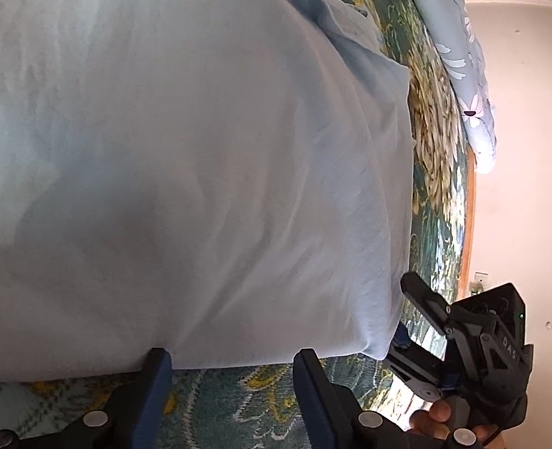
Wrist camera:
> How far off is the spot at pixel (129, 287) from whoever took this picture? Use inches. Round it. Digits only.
4
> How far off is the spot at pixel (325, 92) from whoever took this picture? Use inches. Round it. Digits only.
7
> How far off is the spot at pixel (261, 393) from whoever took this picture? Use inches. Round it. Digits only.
6
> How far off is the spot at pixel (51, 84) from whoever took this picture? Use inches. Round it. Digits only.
3
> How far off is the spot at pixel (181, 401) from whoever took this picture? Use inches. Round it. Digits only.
5
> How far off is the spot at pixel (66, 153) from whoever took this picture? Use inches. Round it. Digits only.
3
